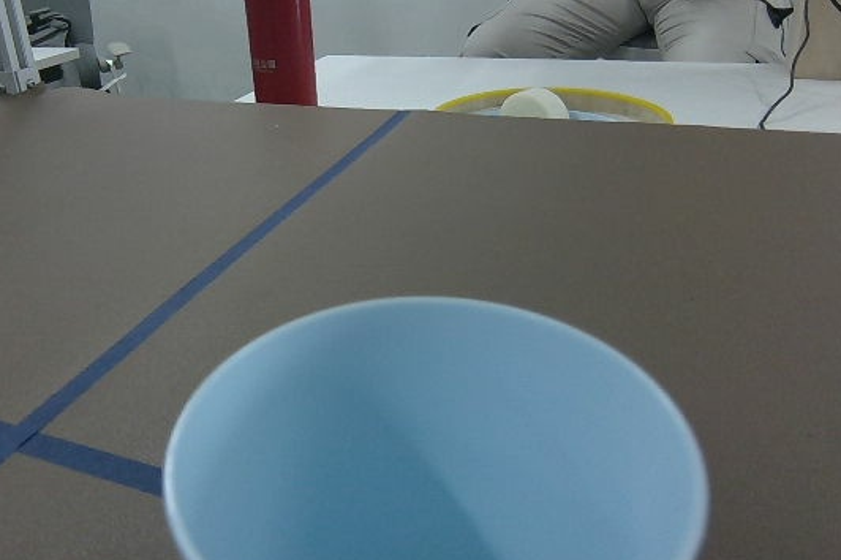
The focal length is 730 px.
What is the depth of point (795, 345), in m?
0.27
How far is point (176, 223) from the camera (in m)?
0.41
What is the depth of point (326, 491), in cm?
14.2
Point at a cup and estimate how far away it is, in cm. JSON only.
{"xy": [424, 450], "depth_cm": 14.9}
